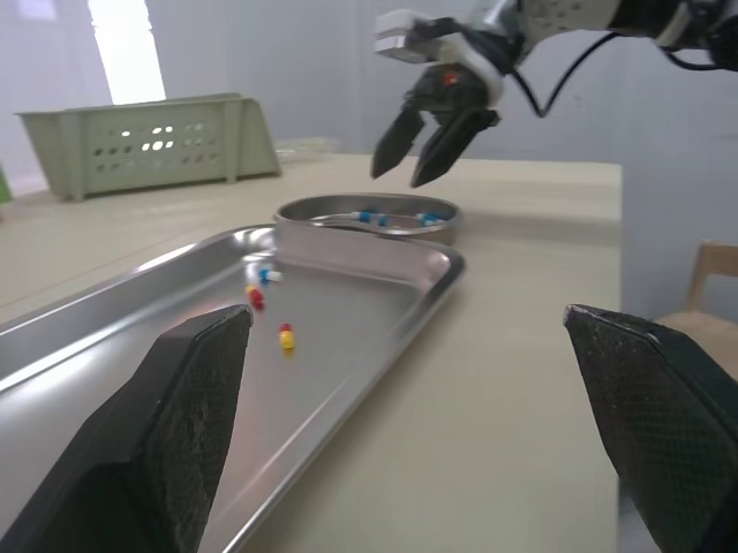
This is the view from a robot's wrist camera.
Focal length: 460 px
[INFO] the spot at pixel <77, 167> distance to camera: 23.1 inches.
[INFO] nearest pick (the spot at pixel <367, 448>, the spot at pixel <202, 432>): The spot at pixel <202, 432>.
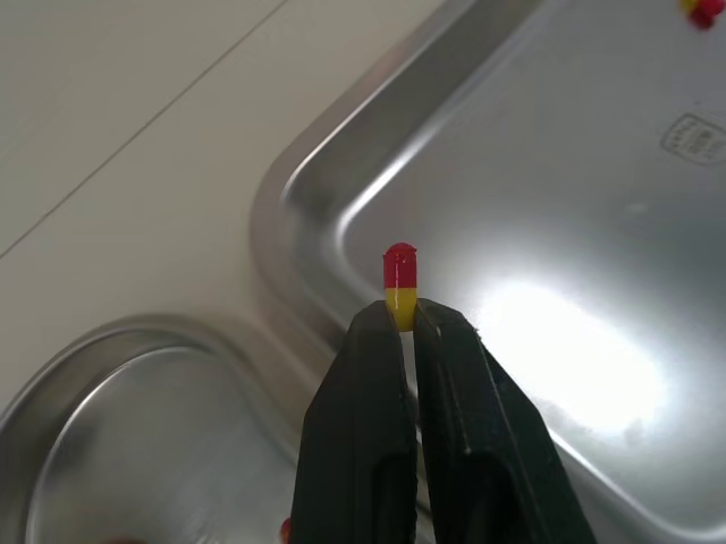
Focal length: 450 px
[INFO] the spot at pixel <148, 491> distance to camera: 6.3 inches.
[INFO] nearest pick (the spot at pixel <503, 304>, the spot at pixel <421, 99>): The spot at pixel <503, 304>.
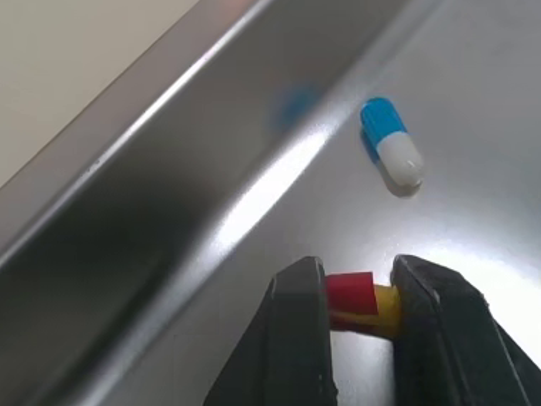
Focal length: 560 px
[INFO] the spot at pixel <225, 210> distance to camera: 4.6 inches.
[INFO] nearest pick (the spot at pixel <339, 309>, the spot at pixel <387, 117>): The spot at pixel <339, 309>.
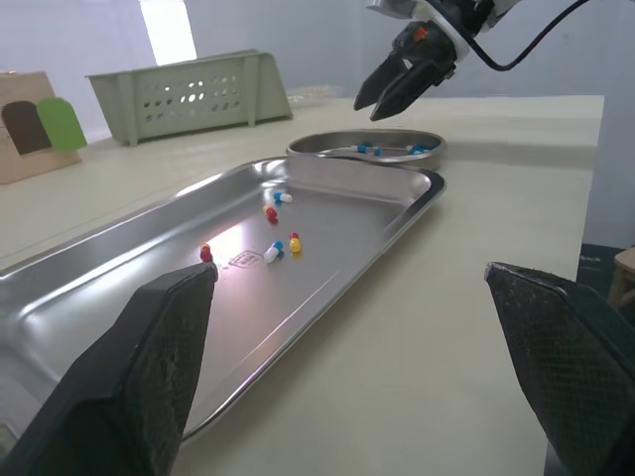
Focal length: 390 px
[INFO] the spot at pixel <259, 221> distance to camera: 13.1 inches.
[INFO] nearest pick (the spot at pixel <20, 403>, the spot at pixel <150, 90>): The spot at pixel <20, 403>.
